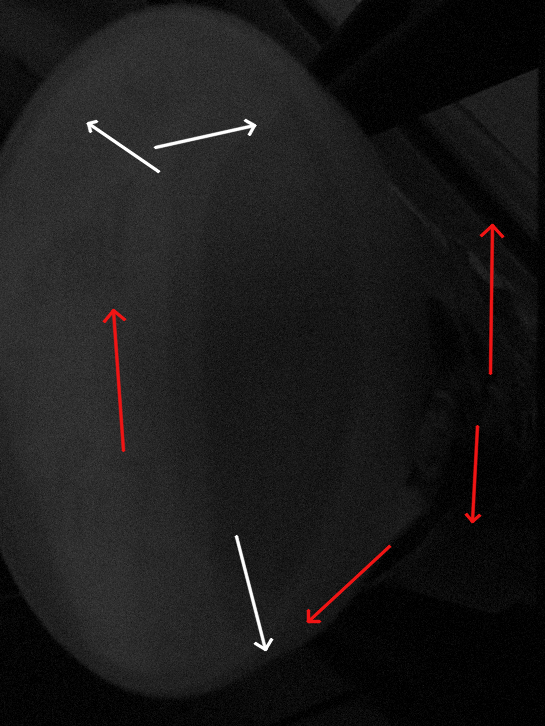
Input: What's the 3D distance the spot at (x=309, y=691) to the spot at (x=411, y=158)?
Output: 295 mm
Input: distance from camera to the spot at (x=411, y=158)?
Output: 252 mm
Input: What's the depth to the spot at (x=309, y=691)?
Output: 271 mm
